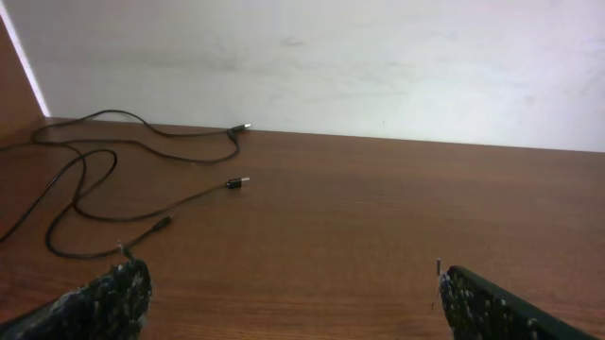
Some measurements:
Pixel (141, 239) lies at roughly 13.5 inches from the camera.
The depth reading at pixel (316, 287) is 11.8 inches.
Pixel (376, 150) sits 22.6 inches from the camera.
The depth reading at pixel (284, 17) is 20.8 inches.
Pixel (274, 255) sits 13.1 inches from the camera.
